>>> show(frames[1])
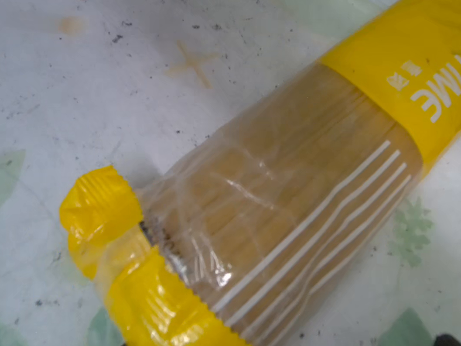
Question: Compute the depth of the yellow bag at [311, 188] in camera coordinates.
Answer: The camera is 4.0 inches from the yellow bag at [311, 188].

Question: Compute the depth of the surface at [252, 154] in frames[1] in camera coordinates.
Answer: That's 4.3 inches.

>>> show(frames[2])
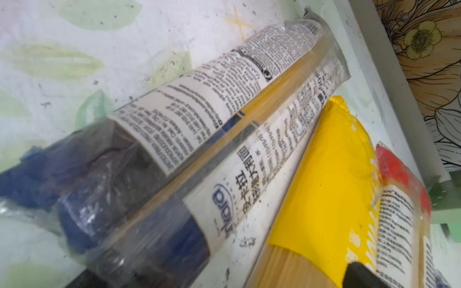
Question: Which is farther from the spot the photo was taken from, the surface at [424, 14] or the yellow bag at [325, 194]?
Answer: That's the surface at [424, 14].

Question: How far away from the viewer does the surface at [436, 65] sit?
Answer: The camera is 18.2 inches from the surface at [436, 65].

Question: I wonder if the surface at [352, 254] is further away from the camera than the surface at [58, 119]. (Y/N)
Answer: Y

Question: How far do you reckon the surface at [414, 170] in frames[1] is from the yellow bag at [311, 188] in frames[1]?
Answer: Looks like 2.1 inches.

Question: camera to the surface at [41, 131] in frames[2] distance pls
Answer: Its depth is about 3.9 inches.

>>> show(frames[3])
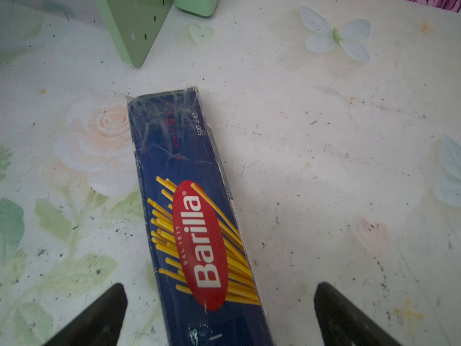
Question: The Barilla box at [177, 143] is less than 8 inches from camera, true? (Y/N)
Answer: Y

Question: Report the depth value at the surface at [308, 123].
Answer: Close to 9.1 inches.

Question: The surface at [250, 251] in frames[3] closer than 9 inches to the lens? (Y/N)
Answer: Y

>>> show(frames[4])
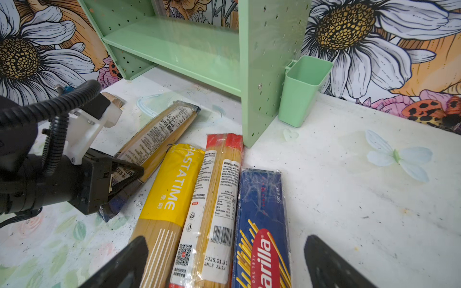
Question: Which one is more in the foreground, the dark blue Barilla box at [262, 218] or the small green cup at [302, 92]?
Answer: That would be the dark blue Barilla box.

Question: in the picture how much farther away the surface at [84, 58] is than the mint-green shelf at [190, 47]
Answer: Looks like 6.7 inches.

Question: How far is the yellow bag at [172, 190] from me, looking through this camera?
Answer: About 10.4 inches from the camera.

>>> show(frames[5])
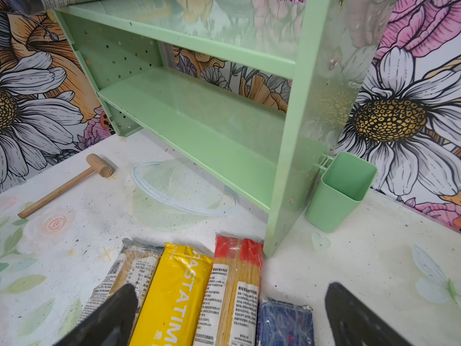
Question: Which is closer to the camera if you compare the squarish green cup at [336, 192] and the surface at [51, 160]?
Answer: The closer one is the squarish green cup at [336, 192].

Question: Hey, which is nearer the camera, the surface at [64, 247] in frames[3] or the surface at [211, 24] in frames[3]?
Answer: The surface at [64, 247] in frames[3], it seems.

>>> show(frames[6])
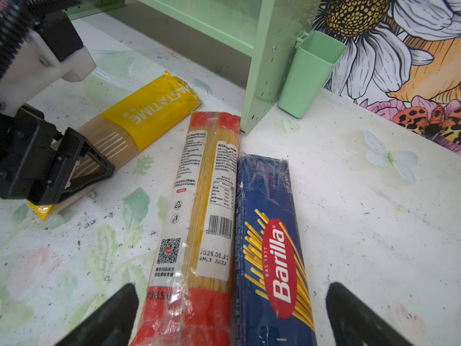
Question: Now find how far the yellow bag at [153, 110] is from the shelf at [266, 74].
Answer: Around 6.7 inches, point to point.

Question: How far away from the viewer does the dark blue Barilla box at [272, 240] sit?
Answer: The camera is 7.6 inches from the dark blue Barilla box at [272, 240].

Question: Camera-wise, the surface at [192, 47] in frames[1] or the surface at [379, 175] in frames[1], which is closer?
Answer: Pretty sure it's the surface at [379, 175] in frames[1].

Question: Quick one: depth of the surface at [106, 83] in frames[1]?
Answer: Roughly 6.4 inches.

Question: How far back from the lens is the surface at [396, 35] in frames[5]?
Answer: Around 11.6 inches.

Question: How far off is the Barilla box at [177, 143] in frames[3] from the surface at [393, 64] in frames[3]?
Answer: About 12.2 inches, straight-line.

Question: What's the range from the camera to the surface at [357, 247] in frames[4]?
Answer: I'd say 8.8 inches.

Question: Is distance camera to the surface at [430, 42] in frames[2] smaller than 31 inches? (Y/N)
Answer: Y

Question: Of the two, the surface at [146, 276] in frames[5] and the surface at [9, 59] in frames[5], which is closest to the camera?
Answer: The surface at [146, 276] in frames[5] is closer to the camera.

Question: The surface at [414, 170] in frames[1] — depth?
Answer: I'd say 4.5 inches.

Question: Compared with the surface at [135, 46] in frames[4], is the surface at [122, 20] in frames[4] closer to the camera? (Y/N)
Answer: N

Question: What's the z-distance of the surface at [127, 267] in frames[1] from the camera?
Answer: It's roughly 3.6 inches from the lens.

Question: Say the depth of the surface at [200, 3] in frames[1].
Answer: It's roughly 7.4 inches from the lens.

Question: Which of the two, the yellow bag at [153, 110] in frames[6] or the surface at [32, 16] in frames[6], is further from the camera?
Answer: The yellow bag at [153, 110] in frames[6].

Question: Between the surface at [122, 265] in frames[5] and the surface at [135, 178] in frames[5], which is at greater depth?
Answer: The surface at [135, 178] in frames[5] is more distant.

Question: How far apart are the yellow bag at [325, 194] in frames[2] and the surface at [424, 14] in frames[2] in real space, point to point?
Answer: Roughly 19.8 inches in a straight line.

